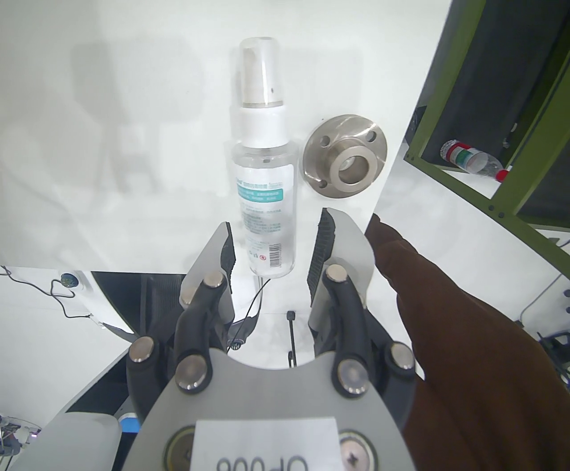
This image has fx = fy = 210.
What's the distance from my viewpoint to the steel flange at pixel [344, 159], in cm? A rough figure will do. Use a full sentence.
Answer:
The steel flange at pixel [344, 159] lies at roughly 12 centimetres from the camera.
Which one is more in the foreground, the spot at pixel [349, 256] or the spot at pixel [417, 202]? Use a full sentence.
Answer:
In the comparison between the spot at pixel [349, 256] and the spot at pixel [417, 202], the closer to the camera is the spot at pixel [349, 256].
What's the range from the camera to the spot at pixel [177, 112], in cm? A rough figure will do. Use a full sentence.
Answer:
The camera's distance to the spot at pixel [177, 112] comes out to 13 centimetres.
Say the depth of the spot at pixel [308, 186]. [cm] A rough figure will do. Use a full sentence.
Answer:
The picture puts the spot at pixel [308, 186] at a depth of 16 centimetres.
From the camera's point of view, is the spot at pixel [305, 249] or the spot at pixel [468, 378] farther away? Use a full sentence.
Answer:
Comparing how far the spot at pixel [468, 378] and the spot at pixel [305, 249] are from the camera, the farther is the spot at pixel [468, 378].
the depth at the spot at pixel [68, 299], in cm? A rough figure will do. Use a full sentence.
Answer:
The camera's distance to the spot at pixel [68, 299] comes out to 117 centimetres.
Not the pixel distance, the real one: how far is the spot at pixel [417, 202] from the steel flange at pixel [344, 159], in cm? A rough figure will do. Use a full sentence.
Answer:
Taking depth into account, the spot at pixel [417, 202] and the steel flange at pixel [344, 159] are 96 centimetres apart.
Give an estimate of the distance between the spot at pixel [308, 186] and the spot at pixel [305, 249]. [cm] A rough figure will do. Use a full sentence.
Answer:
Between the spot at pixel [308, 186] and the spot at pixel [305, 249], the distance is 7 centimetres.
